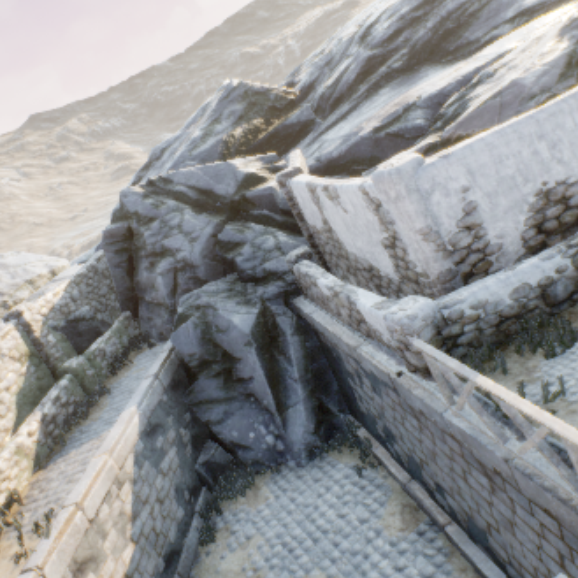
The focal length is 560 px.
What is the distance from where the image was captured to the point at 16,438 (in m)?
13.6

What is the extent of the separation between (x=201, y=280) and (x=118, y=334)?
416 cm

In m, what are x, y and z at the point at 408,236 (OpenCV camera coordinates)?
(1.96, -0.93, 9.43)

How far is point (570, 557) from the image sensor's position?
7.33 meters

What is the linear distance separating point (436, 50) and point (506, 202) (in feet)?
47.0

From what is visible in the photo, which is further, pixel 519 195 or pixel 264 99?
pixel 264 99

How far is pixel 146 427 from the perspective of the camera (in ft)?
46.2

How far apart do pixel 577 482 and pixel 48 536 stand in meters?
8.68

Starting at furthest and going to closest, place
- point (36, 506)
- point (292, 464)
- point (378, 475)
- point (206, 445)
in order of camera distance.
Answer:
point (206, 445)
point (292, 464)
point (378, 475)
point (36, 506)

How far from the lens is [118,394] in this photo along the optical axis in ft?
51.3

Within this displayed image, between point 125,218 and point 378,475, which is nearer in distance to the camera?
point 378,475

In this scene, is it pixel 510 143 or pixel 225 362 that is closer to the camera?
pixel 510 143

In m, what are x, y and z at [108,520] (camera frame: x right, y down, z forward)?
(-3.66, 4.54, 11.74)

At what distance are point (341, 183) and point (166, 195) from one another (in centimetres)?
912

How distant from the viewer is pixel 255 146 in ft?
74.9

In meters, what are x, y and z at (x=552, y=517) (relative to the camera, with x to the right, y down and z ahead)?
(3.10, 2.64, 7.32)

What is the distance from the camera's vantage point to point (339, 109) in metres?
22.0

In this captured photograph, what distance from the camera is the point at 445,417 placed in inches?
335

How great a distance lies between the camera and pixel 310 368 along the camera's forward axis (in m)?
15.4

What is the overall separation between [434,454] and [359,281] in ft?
14.6

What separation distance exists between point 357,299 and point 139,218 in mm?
9906

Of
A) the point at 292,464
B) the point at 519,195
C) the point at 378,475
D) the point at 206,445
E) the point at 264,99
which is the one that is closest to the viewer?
the point at 519,195

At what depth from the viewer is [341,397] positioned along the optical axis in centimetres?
1529
